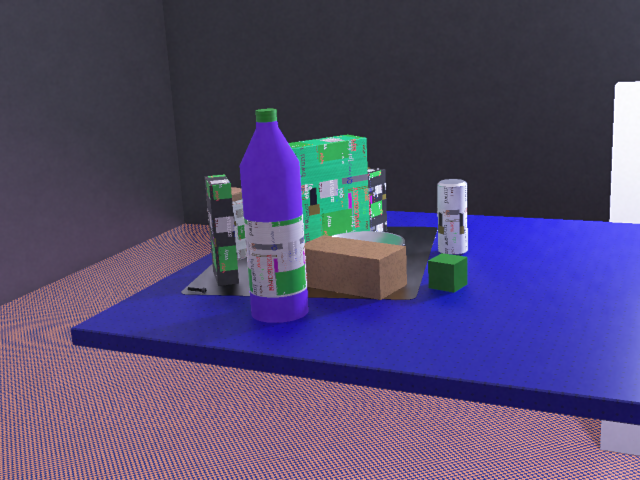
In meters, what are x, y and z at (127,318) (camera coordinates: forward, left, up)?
(1.294, 0.299, -0.122)

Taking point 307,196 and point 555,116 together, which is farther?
point 555,116

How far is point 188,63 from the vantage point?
5.360 m

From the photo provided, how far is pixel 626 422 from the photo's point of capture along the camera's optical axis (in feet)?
3.126

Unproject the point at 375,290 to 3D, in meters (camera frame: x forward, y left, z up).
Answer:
(1.310, -0.087, -0.079)

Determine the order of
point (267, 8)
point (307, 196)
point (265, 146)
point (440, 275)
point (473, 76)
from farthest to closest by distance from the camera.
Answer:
point (267, 8)
point (473, 76)
point (307, 196)
point (440, 275)
point (265, 146)

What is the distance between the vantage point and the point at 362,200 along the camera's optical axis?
1.592 metres

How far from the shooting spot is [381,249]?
4.412ft

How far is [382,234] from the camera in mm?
1572

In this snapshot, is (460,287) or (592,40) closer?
(460,287)

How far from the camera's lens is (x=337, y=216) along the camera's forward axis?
1.569m

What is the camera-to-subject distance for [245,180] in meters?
1.202

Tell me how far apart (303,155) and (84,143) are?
11.513 ft

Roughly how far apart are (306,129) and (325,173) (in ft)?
11.962

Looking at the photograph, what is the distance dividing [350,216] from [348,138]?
0.484 ft

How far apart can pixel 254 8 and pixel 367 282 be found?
4.057m

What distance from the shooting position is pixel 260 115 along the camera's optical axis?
3.907 feet
